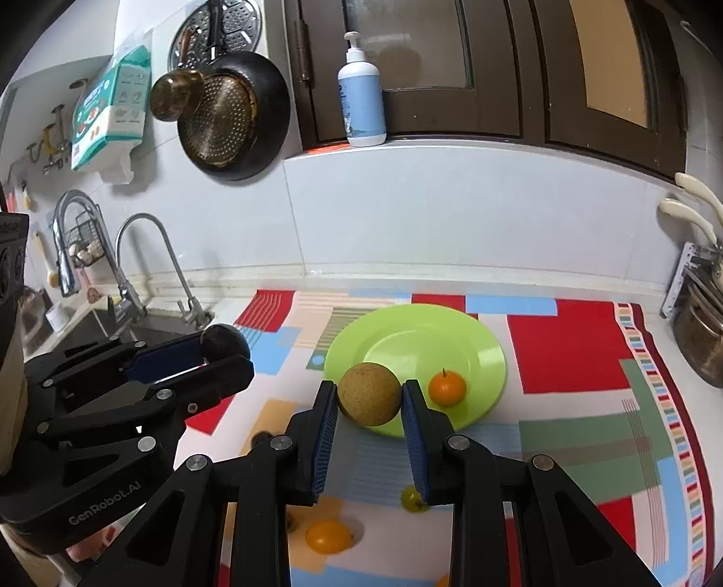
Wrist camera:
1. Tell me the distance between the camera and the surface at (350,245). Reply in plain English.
18 inches from the camera.
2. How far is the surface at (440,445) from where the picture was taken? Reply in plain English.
I'd say 3 inches.
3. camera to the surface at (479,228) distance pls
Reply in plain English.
15 inches.
